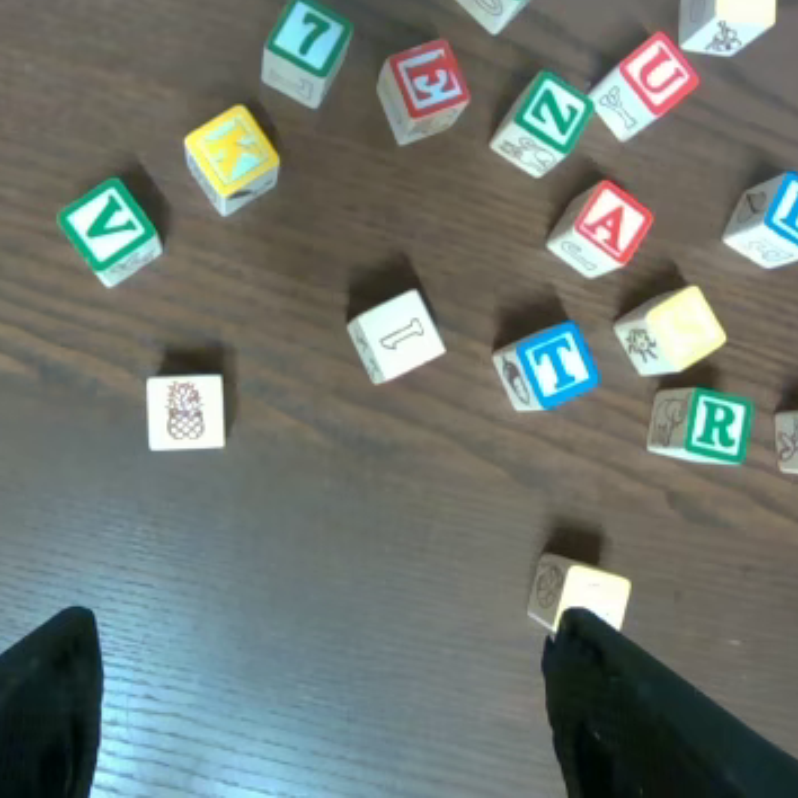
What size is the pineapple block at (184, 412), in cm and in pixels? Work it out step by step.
Actual span ≈ 2.9 cm
Opposite edges: (149, 412), (222, 412)
Span in the image = 222 − 149 = 73 px
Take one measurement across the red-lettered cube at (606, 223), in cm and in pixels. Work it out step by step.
Actual span ≈ 3.9 cm
Opposite edges: (574, 268), (627, 195)
Span in the image = √((627 − 574)² + (268 − 195)²) = 90 px
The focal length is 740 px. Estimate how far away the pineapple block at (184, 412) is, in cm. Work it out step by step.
Depth = focal length × actual span ÷ span in the image = 740 × 2.9 ÷ 73 = 29.4 cm
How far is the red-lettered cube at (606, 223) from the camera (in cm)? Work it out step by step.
Depth = focal length × actual span ÷ span in the image = 740 × 3.9 ÷ 90 = 32.1 cm
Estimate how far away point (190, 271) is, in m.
0.332
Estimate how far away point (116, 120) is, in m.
0.331
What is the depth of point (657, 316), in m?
0.325
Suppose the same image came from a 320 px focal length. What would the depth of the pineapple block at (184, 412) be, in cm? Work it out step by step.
Depth = focal length × actual span ÷ span in the image = 320 × 2.9 ÷ 73 = 12.7 cm
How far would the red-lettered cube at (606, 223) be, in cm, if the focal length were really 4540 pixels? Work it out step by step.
Depth = focal length × actual span ÷ span in the image = 4540 × 3.9 ÷ 90 = 196.7 cm
